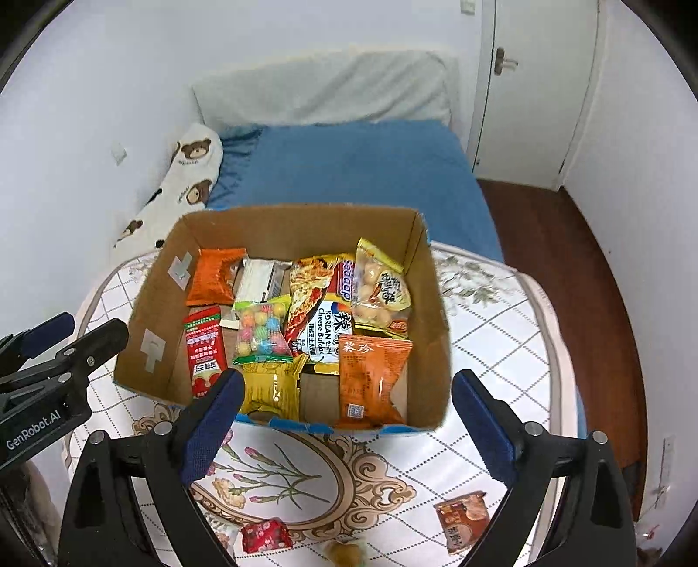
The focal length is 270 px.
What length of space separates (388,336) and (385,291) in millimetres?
51

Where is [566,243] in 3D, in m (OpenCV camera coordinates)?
(1.437, -0.331, 1.307)

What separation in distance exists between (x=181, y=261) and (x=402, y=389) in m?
0.34

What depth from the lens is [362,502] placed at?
23.9cm

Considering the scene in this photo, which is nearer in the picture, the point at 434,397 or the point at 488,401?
the point at 488,401

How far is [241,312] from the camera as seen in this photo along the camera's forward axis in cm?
30.9

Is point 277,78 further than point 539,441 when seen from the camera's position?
Yes

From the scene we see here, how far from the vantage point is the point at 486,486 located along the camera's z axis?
0.23 meters

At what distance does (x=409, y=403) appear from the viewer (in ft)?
0.91

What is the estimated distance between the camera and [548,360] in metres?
0.29

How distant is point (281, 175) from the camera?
104.3 cm

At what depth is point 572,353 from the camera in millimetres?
967

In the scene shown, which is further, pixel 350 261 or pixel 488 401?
pixel 350 261

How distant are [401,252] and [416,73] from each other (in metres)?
1.31

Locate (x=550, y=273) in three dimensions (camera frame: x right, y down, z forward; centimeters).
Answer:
(115.4, -11.9, 120.8)

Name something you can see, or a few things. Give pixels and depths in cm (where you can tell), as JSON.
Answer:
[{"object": "small red candy", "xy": [263, 533]}, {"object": "floral mat", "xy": [493, 349], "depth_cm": 31.1}, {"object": "cardboard box", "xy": [152, 315], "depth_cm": 27.2}, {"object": "cheese noodle pack", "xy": [328, 322], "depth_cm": 29.7}, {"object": "brown snack packet", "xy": [461, 522]}, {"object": "orange packet", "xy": [373, 377], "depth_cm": 26.2}]

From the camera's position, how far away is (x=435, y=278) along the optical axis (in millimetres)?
250
